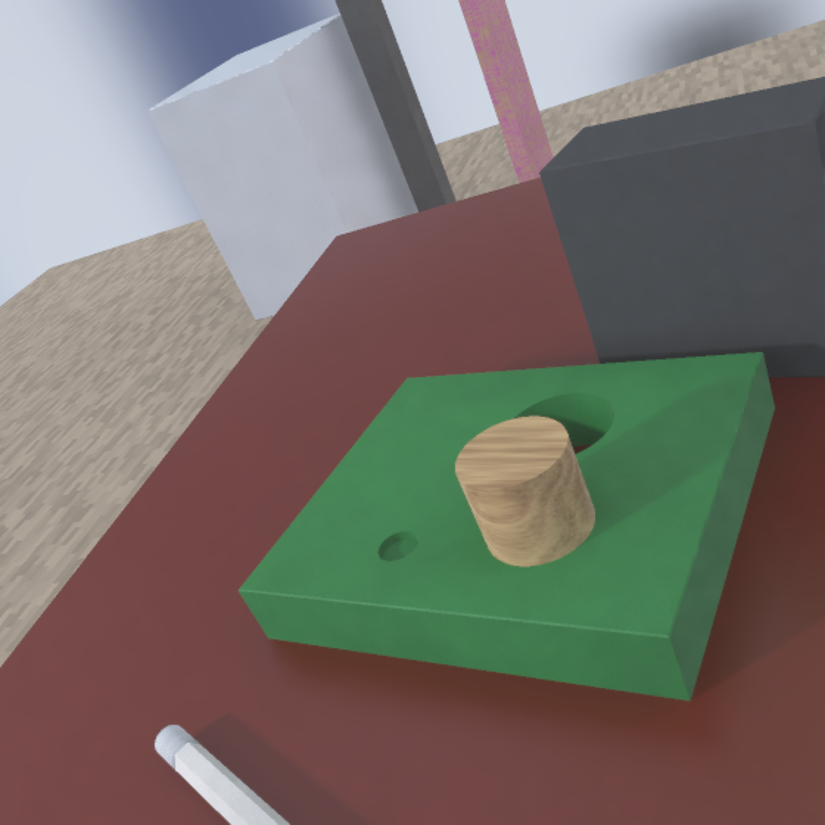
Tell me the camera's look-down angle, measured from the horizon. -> about 28°
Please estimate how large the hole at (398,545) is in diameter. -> about 0.015 m
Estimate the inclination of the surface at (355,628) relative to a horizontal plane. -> about 90°
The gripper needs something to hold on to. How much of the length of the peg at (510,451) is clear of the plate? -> about 0.030 m
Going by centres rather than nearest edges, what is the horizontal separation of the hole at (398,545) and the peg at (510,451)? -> about 0.050 m
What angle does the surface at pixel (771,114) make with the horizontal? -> about 0°
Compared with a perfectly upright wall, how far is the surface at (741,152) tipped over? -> about 0°
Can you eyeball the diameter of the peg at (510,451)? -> about 0.036 m
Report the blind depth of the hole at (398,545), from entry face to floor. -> about 0.003 m
